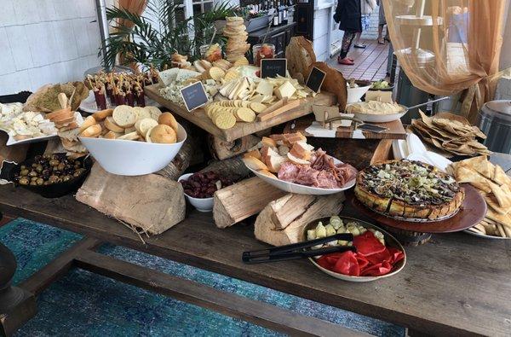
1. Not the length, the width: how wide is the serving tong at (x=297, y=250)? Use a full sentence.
A grasp on the serving tong at (x=297, y=250) requires a jaw opening of about 0.03 meters.
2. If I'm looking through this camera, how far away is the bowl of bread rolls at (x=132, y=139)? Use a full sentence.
The bowl of bread rolls at (x=132, y=139) lies at roughly 1.35 meters from the camera.
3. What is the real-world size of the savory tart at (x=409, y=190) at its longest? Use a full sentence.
The overall length of the savory tart at (x=409, y=190) works out to 0.25 meters.
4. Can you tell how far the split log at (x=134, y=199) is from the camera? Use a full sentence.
The split log at (x=134, y=199) lies at roughly 1.39 meters from the camera.
